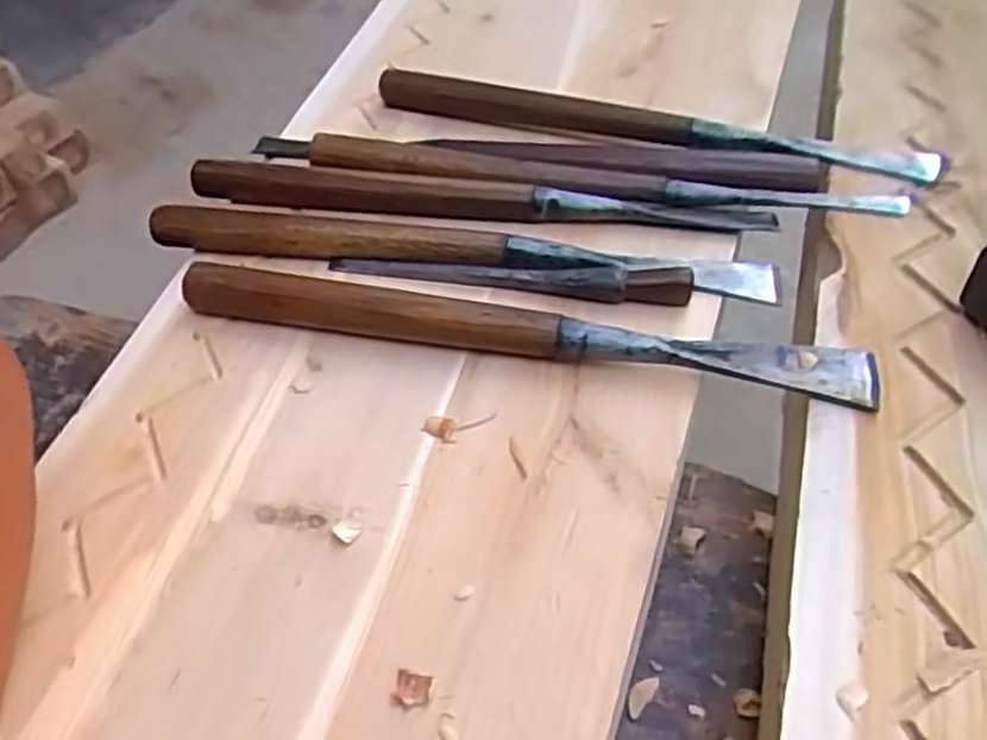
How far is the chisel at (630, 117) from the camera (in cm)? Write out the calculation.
Edges: (378, 86), (944, 174)
Physical span ~ 26.5 cm
Span in the image = sqrt((944 - 378)**2 + (174 - 86)**2) = 573 px
Focal length ~ 850 px
Distance from the camera = focal length * physical span / span in the image = 850 * 26.5 / 573 = 39.3 cm
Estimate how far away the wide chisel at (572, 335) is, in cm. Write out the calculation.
Edges: (180, 282), (880, 384)
Physical span ~ 25.4 cm
Span in the image = sqrt((880 - 180)**2 + (384 - 282)**2) = 707 px
Distance from the camera = focal length * physical span / span in the image = 850 * 25.4 / 707 = 30.5 cm
